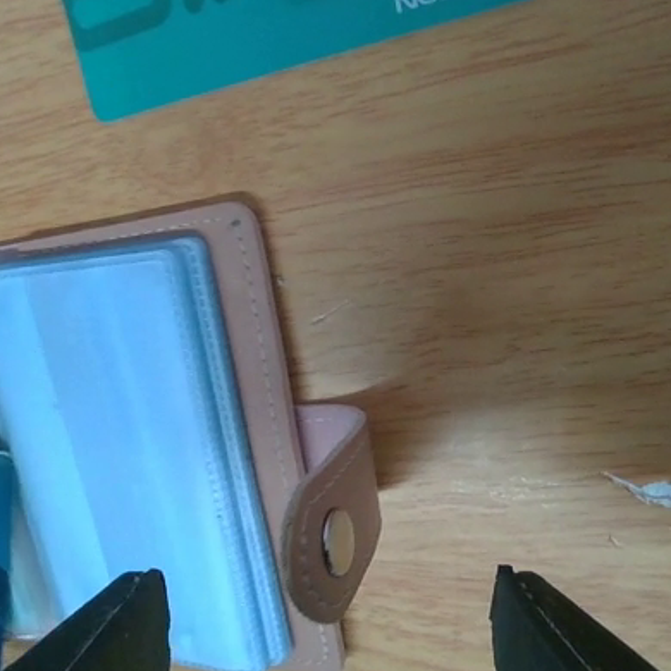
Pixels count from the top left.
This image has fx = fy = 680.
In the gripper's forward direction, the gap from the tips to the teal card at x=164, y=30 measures 6 cm.
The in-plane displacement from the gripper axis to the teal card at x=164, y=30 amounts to 3 cm to the left and 7 cm up.
